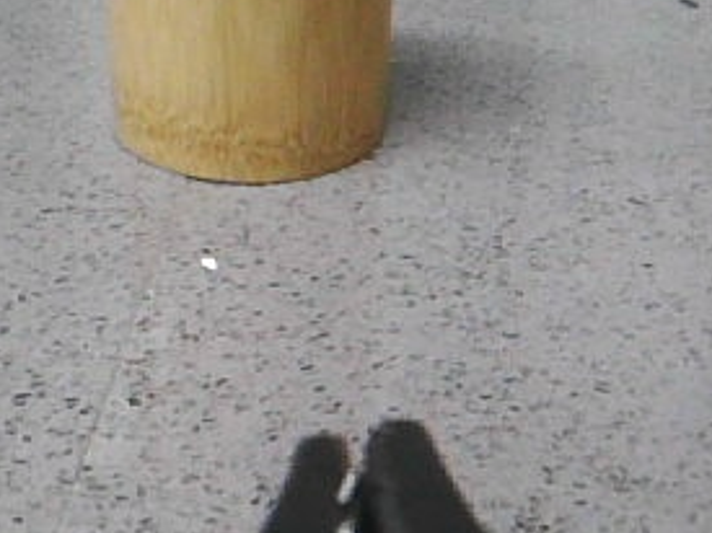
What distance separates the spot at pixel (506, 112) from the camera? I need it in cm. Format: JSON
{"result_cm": 38.9}
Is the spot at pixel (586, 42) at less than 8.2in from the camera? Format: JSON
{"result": false}
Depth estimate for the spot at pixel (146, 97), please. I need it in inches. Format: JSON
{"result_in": 13.0}
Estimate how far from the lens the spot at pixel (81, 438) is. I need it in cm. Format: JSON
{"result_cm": 24.7}
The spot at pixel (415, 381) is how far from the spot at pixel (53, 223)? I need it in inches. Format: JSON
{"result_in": 4.2}
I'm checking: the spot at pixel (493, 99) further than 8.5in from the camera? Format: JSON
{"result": true}
